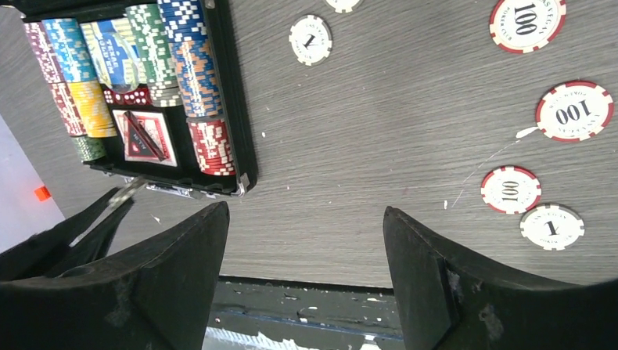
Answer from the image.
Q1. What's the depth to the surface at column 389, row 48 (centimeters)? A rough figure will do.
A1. 26 cm

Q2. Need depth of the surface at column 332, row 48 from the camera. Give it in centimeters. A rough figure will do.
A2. 28 cm

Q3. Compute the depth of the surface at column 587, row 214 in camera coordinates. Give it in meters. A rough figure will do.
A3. 0.24 m

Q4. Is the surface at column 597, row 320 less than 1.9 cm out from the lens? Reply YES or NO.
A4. NO

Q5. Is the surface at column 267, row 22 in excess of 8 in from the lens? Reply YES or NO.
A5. YES

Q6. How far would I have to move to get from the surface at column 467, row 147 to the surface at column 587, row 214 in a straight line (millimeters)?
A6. 94 mm

